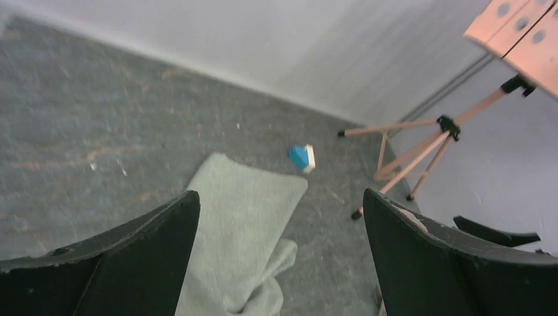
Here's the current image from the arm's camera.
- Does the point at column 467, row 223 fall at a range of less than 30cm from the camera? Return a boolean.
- False
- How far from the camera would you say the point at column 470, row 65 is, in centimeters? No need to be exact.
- The depth is 91cm.
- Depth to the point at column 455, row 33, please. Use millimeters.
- Roughly 800mm.
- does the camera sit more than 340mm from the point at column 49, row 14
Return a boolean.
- True
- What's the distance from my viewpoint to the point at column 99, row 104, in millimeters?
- It's roughly 537mm from the lens.
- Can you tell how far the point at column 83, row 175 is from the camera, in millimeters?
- About 455mm.
